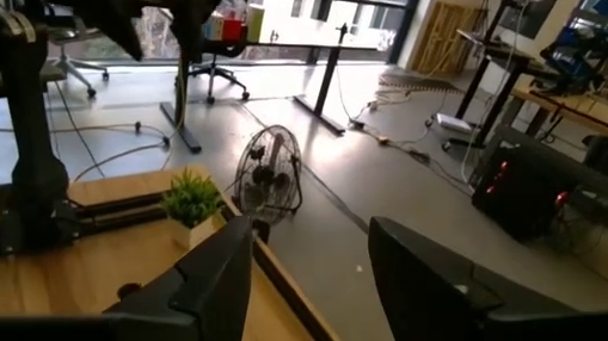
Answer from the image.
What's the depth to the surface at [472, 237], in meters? The depth of the surface at [472, 237] is 2.675 meters.
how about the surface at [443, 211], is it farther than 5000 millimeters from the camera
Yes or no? No
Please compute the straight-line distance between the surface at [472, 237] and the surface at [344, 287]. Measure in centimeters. The distance of the surface at [472, 237] from the surface at [344, 287] is about 115.2 centimeters.
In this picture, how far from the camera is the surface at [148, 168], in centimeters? In camera coordinates, the surface at [148, 168] has a depth of 243.7 centimeters.
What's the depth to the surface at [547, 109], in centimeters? Looking through the camera, the surface at [547, 109] is about 274.5 centimeters away.
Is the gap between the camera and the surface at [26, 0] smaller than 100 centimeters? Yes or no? Yes
